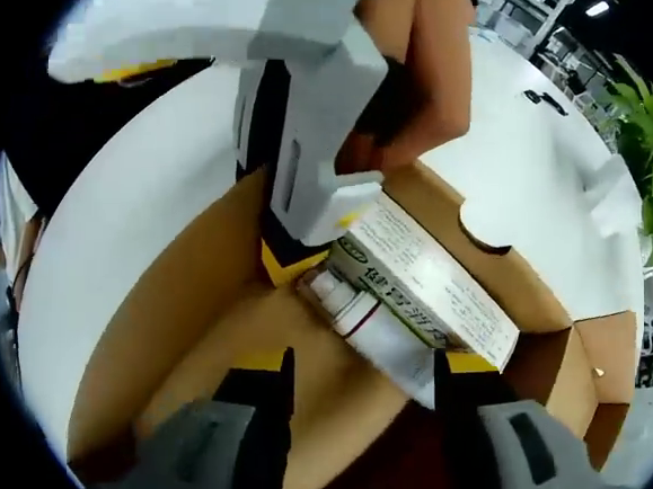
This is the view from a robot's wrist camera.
Q1. i need the depth for the white printed pack seen at [428, 285]
Answer in mm.
A1. 95 millimeters

Q2. How long would a straight line from the box seen at [168, 330] to the white tube seen at [355, 313] be in mm?
A2. 100 millimeters

Q3. distance camera the box seen at [168, 330]
Answer in mm.
A3. 92 millimeters

Q4. how far away is point [433, 403] from point [524, 163]
Answer in mm.
A4. 328 millimeters

